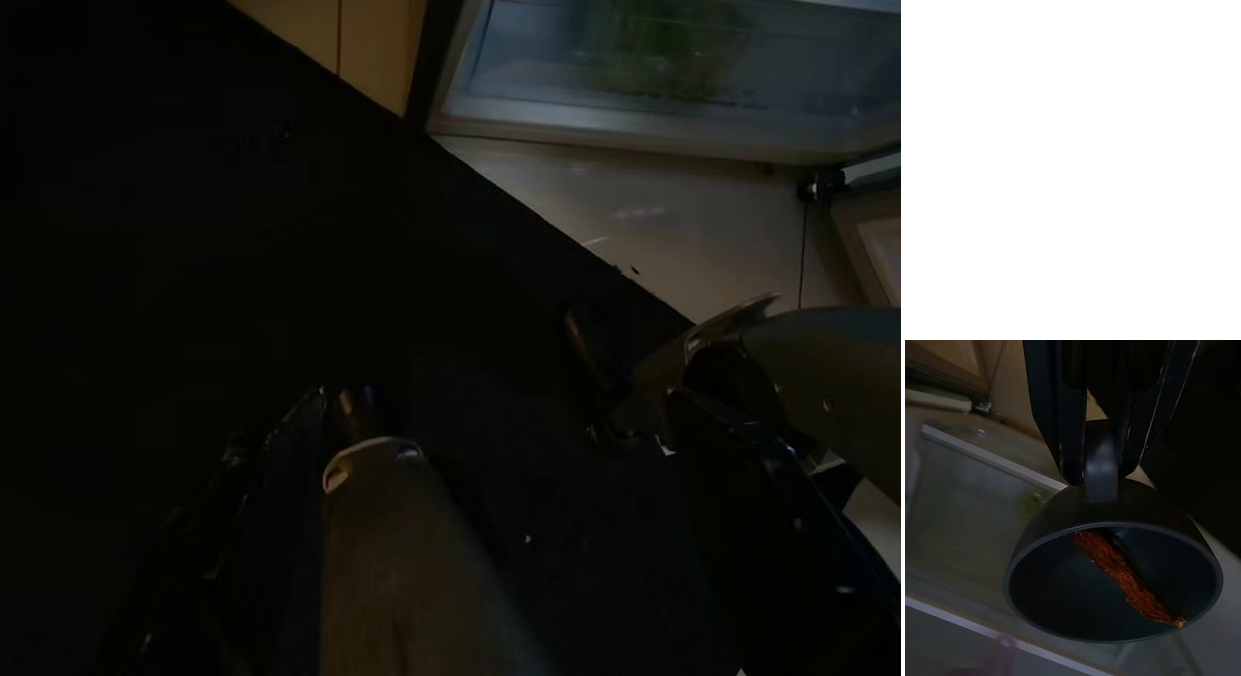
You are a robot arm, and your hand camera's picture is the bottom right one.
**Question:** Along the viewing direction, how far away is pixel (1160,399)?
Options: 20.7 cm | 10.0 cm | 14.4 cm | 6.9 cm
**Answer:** 6.9 cm

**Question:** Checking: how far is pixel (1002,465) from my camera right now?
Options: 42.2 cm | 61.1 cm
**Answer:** 42.2 cm

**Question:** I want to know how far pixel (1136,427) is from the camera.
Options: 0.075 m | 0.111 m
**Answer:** 0.075 m

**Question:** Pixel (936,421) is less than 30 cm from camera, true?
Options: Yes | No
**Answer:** No

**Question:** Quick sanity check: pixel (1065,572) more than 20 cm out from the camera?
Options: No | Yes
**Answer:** No

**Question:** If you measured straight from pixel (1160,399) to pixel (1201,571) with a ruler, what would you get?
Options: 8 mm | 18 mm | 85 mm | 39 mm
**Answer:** 85 mm

